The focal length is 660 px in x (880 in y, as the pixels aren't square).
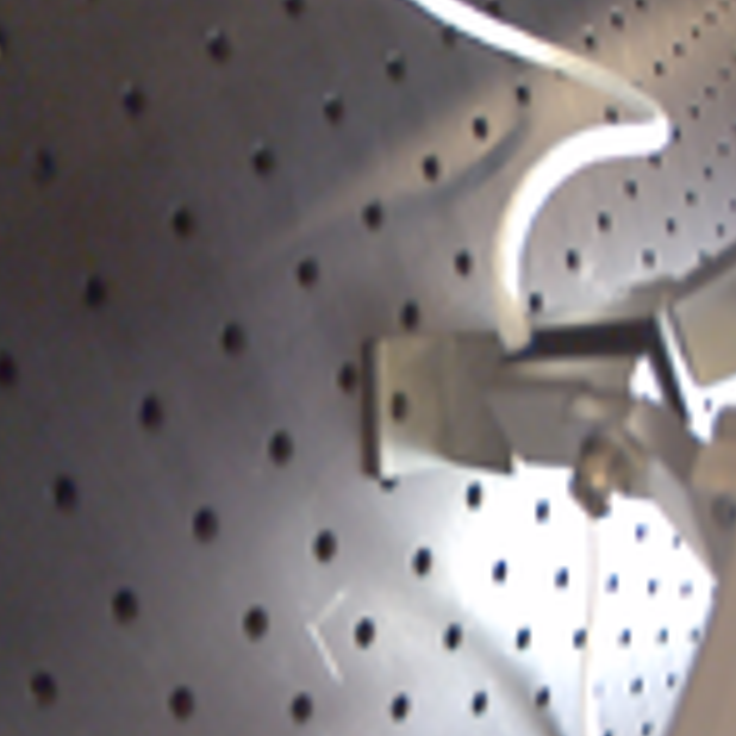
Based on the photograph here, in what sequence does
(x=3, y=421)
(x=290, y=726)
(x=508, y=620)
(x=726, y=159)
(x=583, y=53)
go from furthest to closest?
(x=726, y=159) > (x=583, y=53) > (x=508, y=620) > (x=290, y=726) > (x=3, y=421)

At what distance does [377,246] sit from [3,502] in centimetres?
11.0

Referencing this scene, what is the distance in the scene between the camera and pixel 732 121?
321 mm

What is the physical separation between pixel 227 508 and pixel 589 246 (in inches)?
6.12

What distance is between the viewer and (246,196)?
0.159m

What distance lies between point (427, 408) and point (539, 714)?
108mm

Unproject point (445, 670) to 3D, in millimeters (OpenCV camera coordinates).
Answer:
(25, 72, 199)

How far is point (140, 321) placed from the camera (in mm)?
145

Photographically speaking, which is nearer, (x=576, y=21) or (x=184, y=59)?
(x=184, y=59)

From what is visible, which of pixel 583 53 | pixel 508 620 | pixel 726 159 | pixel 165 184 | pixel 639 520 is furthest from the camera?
pixel 726 159

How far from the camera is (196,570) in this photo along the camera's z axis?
15.3 cm

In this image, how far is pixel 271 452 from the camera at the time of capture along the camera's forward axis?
171 millimetres

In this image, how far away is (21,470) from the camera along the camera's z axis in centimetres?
12.9

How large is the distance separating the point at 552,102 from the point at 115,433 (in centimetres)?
17.1

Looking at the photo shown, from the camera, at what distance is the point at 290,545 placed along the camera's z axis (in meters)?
0.168

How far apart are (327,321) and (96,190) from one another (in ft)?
0.214

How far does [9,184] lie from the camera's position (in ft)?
0.416

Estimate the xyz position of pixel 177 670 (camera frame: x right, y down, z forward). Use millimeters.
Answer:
(-47, 56, 150)

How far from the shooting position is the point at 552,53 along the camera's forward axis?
207 mm

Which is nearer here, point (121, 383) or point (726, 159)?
point (121, 383)

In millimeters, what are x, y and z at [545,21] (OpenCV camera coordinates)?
(65, -97, 224)

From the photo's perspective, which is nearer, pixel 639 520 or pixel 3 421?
pixel 3 421
